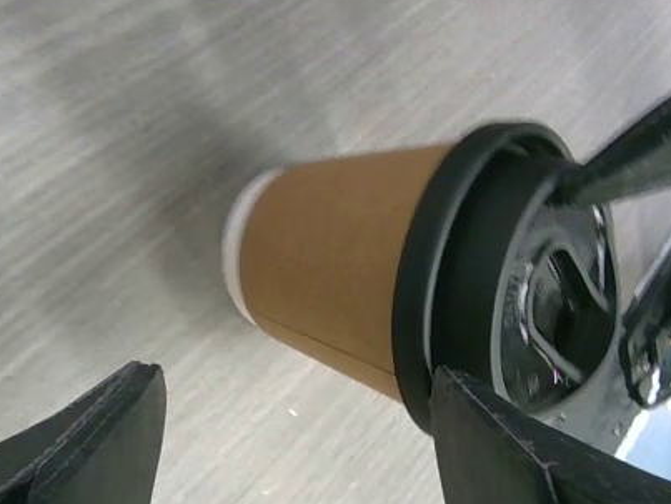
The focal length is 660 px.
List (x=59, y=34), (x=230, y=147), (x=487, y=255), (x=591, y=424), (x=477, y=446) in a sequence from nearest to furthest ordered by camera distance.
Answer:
(x=477, y=446)
(x=487, y=255)
(x=59, y=34)
(x=230, y=147)
(x=591, y=424)

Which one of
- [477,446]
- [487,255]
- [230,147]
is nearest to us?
[477,446]

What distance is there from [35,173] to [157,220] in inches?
1.56

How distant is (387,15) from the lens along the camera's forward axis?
0.885 ft

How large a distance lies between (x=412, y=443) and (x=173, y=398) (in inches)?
5.74

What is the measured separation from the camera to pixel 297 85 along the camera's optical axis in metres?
0.238

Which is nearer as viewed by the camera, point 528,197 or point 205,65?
point 528,197

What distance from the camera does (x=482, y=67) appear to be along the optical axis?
1.060 ft

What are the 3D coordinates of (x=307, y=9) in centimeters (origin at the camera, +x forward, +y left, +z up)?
(23.8, 1.0, 8.6)

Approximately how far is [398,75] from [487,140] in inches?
4.91

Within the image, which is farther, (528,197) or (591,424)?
(591,424)

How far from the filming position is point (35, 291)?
0.176 metres

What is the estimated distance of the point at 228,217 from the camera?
0.726ft

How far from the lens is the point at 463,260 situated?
0.502 ft

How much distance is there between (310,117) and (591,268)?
11.5cm

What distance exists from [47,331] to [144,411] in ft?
0.217

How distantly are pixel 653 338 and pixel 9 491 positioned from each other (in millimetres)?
540

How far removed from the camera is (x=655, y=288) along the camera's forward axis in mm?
527

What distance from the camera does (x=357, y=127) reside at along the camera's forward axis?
263 mm

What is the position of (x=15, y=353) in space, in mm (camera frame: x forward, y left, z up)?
(173, 87, -28)

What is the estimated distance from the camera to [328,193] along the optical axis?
0.189 metres

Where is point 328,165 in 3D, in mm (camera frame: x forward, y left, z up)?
(205, 2, 26)
